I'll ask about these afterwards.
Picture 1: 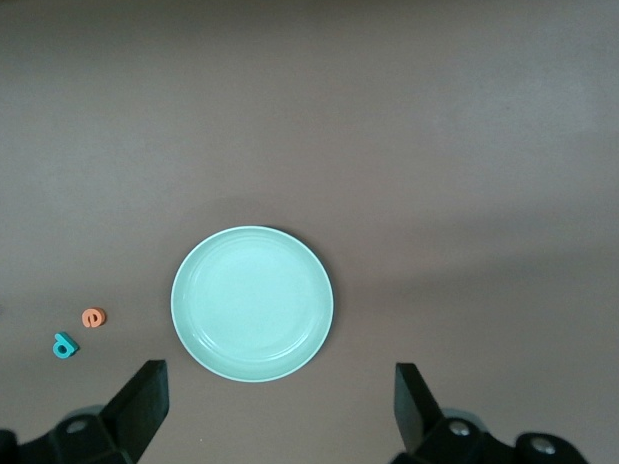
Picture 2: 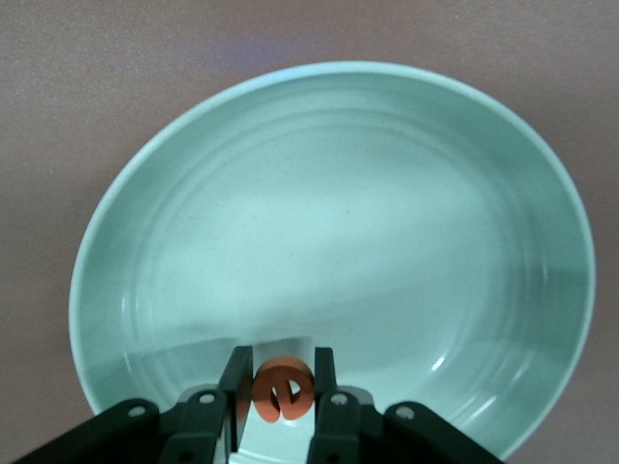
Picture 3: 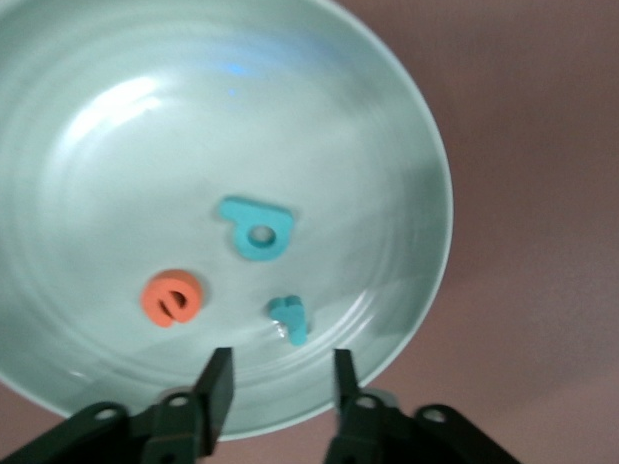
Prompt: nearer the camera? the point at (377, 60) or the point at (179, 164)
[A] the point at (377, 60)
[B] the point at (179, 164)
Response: A

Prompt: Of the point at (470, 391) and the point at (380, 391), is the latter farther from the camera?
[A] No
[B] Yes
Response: A

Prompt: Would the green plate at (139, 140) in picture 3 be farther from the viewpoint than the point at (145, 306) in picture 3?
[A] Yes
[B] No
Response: B

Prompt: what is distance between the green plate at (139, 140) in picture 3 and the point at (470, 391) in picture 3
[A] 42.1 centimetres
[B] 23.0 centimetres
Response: B

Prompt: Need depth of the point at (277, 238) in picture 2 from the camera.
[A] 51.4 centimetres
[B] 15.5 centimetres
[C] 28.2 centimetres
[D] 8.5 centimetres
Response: B

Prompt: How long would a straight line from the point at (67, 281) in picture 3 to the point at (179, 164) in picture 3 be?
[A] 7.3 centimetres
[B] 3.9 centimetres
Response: A

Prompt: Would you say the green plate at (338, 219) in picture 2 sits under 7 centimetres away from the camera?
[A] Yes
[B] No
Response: B

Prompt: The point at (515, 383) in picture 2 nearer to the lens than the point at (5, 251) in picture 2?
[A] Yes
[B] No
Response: B

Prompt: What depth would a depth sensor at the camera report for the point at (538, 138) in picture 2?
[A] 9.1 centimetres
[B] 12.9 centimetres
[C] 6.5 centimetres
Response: B

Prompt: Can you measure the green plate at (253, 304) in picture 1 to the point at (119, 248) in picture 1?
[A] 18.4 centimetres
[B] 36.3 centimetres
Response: A

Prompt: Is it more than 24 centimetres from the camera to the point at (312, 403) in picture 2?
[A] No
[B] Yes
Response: A

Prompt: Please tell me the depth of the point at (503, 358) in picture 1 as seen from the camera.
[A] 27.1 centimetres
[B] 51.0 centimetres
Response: B

